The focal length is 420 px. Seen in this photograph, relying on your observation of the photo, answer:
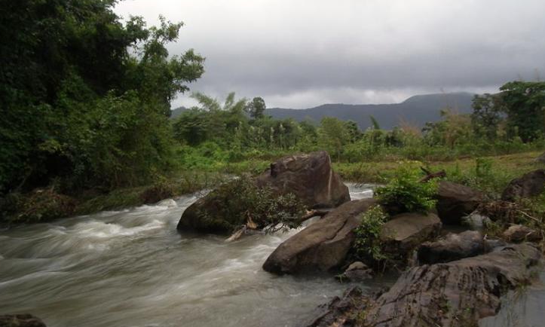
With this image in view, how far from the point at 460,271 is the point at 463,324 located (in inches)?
44.5

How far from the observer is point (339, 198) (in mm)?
10211

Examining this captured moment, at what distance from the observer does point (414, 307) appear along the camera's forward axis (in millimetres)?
4202

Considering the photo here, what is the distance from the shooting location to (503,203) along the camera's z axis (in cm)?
804

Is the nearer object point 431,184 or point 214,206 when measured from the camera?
point 431,184

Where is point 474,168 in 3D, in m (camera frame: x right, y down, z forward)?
(6.08, 0.15, 12.77)

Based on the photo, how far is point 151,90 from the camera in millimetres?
17477

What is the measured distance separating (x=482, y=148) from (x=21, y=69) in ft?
59.2

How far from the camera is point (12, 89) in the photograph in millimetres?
12426

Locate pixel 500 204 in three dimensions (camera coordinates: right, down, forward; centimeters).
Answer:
(433, 78, 804)

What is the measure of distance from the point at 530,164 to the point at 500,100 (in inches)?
437

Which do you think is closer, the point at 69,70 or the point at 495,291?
the point at 495,291

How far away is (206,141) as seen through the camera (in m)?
30.7

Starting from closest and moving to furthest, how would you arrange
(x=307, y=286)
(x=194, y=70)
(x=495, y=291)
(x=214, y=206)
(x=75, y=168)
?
(x=495, y=291) < (x=307, y=286) < (x=214, y=206) < (x=75, y=168) < (x=194, y=70)

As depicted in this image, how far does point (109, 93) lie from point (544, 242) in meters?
13.4

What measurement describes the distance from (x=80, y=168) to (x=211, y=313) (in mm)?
9474

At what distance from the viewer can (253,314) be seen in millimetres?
4921

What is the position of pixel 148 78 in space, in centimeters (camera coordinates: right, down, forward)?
(-505, -344, 1713)

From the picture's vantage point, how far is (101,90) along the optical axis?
16828 mm

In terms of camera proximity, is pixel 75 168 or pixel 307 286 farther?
pixel 75 168

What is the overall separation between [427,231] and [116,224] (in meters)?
7.67

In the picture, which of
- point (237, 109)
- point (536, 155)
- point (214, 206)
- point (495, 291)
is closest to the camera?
point (495, 291)

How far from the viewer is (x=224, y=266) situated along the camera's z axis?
6.92m
